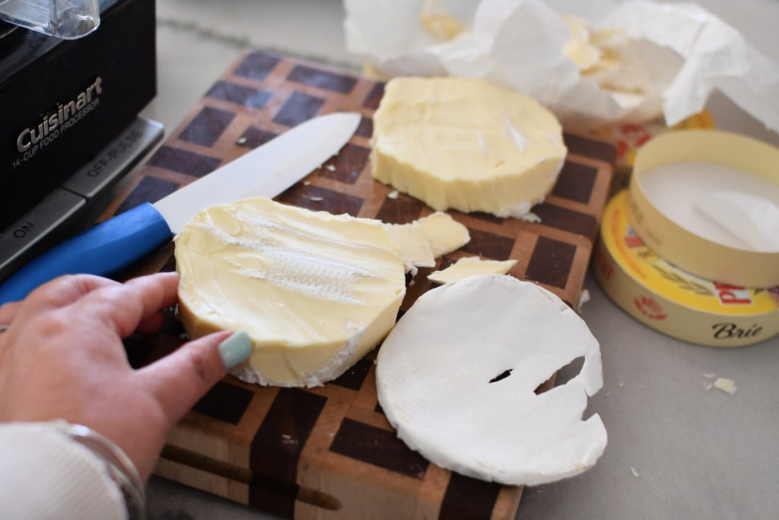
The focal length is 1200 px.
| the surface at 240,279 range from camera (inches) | 23.6 |
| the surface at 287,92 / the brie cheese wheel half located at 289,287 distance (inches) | 9.0 |
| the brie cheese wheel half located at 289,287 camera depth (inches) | 23.5 |
